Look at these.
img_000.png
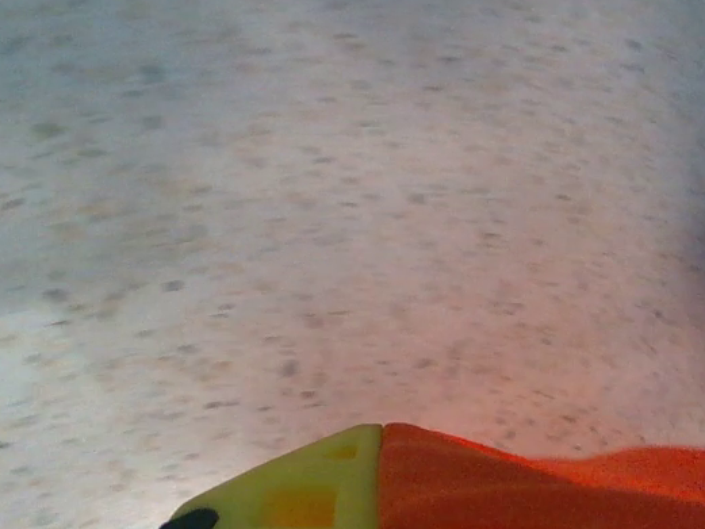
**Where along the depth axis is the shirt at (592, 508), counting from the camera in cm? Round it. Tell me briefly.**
Estimated at 6 centimetres.

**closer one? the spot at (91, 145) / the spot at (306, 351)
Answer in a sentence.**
The spot at (91, 145) is in front.

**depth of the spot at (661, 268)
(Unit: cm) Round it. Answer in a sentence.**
It's 21 centimetres away.

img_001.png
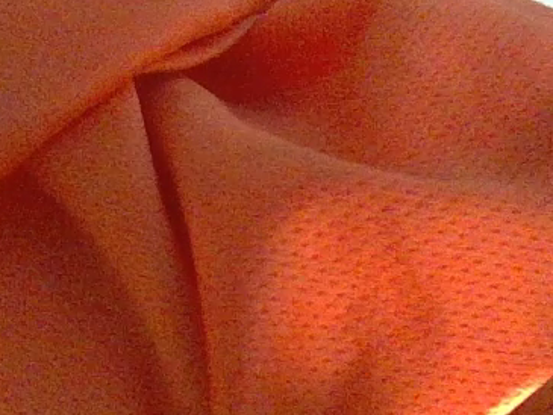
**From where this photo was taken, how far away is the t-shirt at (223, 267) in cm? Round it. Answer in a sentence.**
It's about 7 centimetres away.

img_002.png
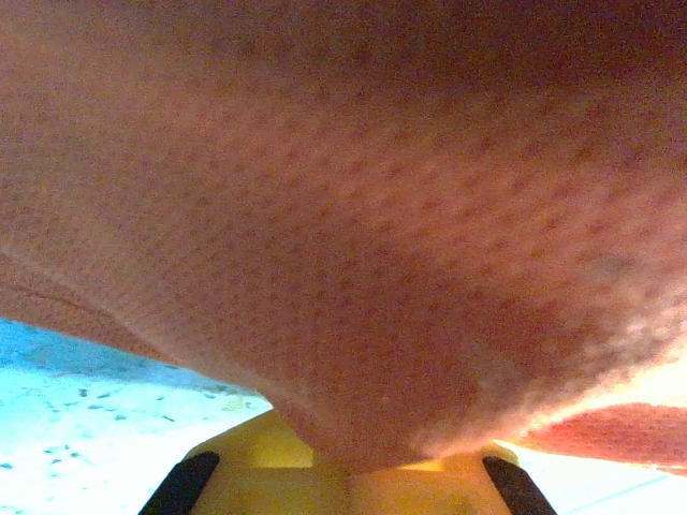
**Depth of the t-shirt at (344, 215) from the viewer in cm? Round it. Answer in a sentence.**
Its depth is about 5 centimetres.

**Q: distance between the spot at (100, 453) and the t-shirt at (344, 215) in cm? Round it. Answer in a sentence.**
They're about 8 centimetres apart.

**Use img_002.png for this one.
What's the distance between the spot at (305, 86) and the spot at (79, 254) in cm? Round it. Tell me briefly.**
About 4 centimetres.

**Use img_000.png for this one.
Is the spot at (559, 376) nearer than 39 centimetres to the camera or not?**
yes

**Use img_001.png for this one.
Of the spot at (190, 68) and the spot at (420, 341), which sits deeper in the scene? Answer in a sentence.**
The farther one is the spot at (190, 68).

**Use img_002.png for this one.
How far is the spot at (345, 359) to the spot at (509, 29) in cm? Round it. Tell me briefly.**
Roughly 4 centimetres in a straight line.

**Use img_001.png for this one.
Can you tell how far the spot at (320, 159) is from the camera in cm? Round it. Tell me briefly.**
About 7 centimetres from the camera.

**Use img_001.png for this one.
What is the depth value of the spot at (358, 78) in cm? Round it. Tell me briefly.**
Maybe 9 centimetres.

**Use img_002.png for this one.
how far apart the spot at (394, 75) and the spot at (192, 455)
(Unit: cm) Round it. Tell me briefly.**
About 6 centimetres, straight-line.

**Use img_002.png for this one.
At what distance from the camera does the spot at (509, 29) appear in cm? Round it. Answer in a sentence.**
That's 4 centimetres.

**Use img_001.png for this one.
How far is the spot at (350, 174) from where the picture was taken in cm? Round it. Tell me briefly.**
Roughly 7 centimetres.

